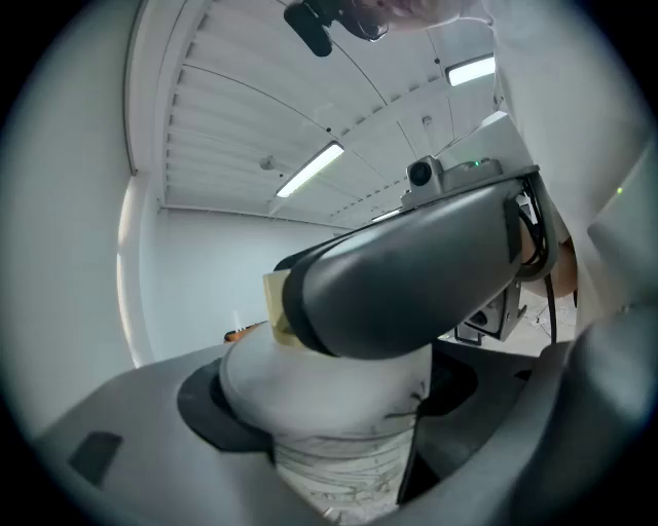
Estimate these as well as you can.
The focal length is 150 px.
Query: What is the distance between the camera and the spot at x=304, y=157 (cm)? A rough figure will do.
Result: 201cm
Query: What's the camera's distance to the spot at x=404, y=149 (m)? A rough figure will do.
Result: 2.08m
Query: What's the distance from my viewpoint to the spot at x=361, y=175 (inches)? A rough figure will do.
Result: 108in
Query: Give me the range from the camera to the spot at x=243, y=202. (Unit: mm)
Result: 2740mm
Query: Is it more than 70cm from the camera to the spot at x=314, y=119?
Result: Yes
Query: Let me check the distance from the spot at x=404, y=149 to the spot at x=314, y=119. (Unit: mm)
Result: 1575mm
